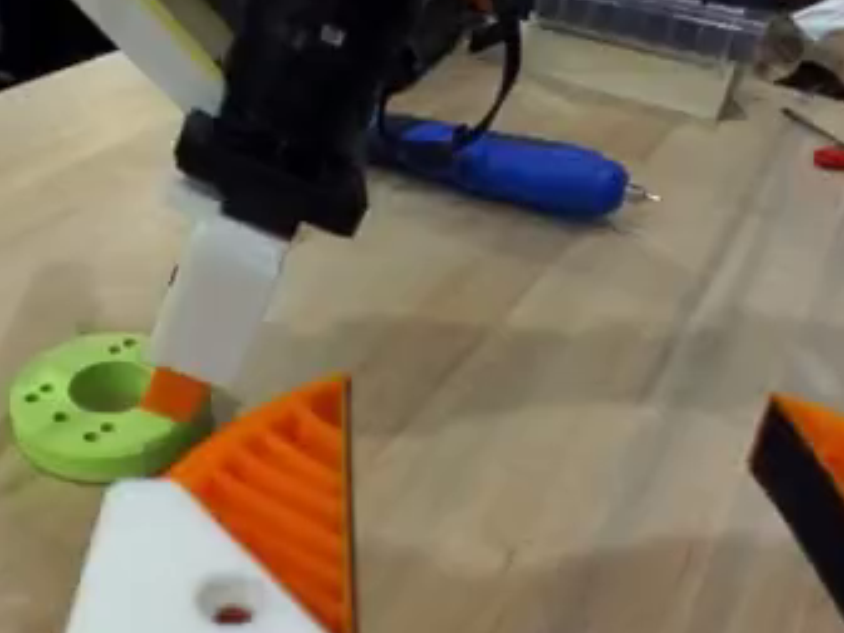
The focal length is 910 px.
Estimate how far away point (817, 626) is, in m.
0.365
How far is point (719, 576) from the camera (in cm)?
38.2
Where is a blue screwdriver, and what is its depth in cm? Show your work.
Location: (543, 174)
Edges: (504, 203), (521, 137)
Apparent span = √((521 - 504)² + (203 - 137)²) = 68 px
Actual span ≈ 4.5 cm
Distance from the camera = focal length · actual span / apparent span = 910 · 4.5 / 68 = 60.2 cm
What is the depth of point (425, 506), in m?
0.400
